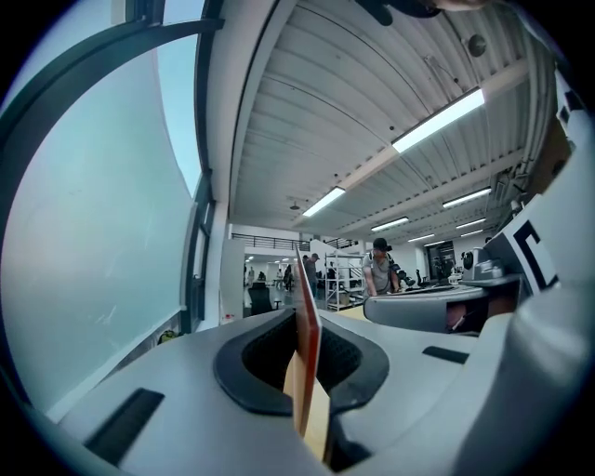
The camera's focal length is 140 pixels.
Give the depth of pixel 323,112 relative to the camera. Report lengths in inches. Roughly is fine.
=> 47 in
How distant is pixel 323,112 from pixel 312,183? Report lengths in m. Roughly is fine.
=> 1.35 m
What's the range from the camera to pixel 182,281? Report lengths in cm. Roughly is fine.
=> 124 cm
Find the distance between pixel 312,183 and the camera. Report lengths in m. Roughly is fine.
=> 2.51 m
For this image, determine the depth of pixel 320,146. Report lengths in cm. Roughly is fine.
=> 168 cm
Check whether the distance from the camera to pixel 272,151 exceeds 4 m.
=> no
